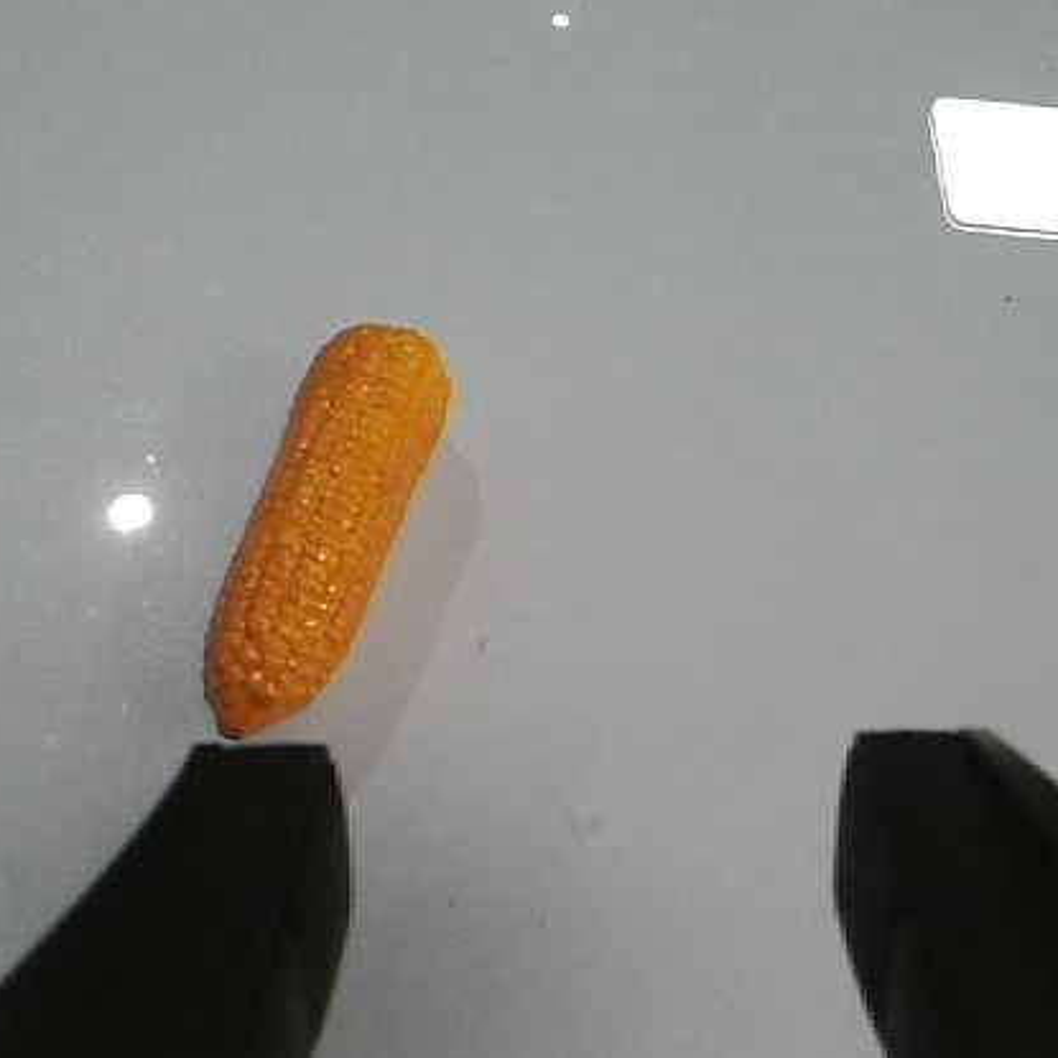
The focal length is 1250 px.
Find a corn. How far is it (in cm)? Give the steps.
Position in the image: (370, 406)
Edge pixels: (256, 505), (383, 559)
Size in the image = sqrt((383 - 256)^2 + (559 - 505)^2) = 138 px
Physical size: about 3.8 cm
Distance from the camera = focal length * physical size / size in the image = 1250 * 3.8 / 138 = 34.4 cm
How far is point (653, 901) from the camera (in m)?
0.345
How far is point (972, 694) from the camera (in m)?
0.389
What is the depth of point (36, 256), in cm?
44.1
